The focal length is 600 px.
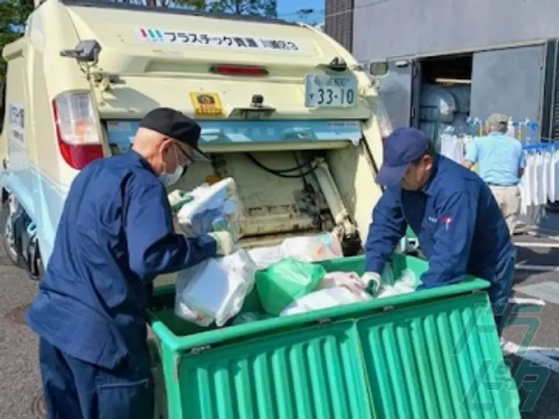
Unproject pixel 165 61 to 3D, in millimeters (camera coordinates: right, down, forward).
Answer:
(-727, -945, 3852)

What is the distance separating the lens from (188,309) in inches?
95.0

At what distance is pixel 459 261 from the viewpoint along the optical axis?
105 inches

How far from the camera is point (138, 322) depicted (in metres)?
2.28

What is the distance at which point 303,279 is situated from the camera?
274 cm

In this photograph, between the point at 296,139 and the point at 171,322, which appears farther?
the point at 296,139

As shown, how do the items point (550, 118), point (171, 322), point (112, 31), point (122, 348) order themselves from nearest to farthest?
1. point (122, 348)
2. point (171, 322)
3. point (112, 31)
4. point (550, 118)

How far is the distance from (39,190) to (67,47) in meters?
0.95

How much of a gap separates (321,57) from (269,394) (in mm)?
2920

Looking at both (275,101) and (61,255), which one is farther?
(275,101)

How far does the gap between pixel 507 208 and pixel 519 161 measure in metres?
0.49

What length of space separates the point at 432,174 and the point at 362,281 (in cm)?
61

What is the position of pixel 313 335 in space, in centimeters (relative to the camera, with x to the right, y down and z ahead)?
(13, 49, 232)

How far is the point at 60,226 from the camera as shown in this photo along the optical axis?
2367 millimetres

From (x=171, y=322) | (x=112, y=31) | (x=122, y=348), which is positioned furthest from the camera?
(x=112, y=31)

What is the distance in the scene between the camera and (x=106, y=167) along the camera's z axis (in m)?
2.28

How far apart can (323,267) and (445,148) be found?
5.78 metres

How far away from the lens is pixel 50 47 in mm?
3627

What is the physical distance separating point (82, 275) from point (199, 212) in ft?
1.99

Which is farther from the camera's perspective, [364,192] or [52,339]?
[364,192]

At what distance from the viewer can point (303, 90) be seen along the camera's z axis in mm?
4266

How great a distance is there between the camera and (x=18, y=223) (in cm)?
513

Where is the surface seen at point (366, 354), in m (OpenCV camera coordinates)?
(0.35, 0.58, 2.41)
